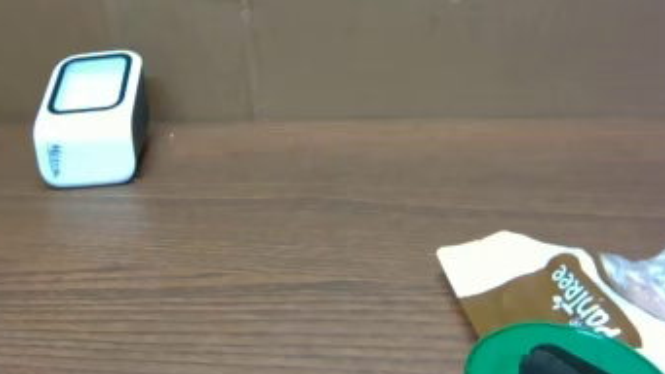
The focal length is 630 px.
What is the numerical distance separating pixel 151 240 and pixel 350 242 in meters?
0.146

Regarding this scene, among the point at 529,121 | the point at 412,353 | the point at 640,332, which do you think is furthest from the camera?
the point at 529,121

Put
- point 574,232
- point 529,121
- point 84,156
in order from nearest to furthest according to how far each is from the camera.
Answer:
1. point 574,232
2. point 84,156
3. point 529,121

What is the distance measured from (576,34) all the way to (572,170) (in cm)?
12.8

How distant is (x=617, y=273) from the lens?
1.224 feet

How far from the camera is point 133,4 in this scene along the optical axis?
60.2 cm

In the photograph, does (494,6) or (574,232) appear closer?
(574,232)

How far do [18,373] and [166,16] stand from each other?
14.95 inches

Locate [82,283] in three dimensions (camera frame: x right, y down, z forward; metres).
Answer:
(-0.172, 0.067, 0.418)

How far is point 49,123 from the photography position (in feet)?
1.687

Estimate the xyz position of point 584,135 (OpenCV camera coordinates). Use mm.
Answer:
(207, -45, 576)

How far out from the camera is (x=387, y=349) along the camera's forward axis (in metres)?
0.362

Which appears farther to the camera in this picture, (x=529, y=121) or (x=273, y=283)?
(x=529, y=121)

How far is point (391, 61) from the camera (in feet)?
1.974

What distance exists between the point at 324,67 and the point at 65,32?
27.8cm

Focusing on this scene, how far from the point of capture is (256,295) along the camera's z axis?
0.405m

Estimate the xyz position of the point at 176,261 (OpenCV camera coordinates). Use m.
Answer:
(-0.110, 0.053, 0.436)

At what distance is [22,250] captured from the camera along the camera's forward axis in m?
0.453

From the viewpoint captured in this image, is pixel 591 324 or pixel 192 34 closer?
pixel 591 324

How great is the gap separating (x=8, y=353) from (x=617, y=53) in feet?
1.732

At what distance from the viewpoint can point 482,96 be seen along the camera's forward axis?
60.8cm

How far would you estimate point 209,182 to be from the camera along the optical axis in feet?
1.764

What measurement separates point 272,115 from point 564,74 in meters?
0.268
